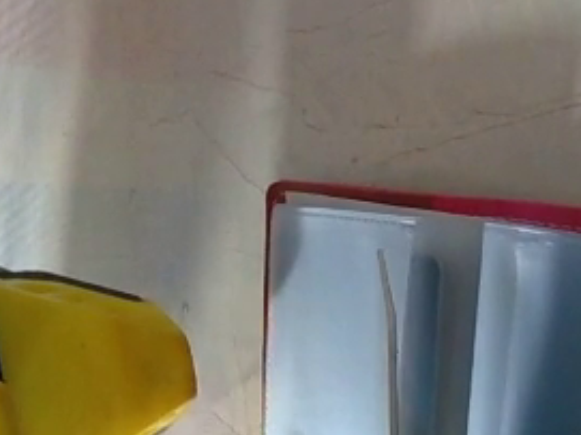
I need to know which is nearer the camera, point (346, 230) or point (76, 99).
Point (346, 230).
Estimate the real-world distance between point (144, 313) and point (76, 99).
0.182 m.
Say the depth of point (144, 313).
0.208 m.
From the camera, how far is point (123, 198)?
0.316 m.
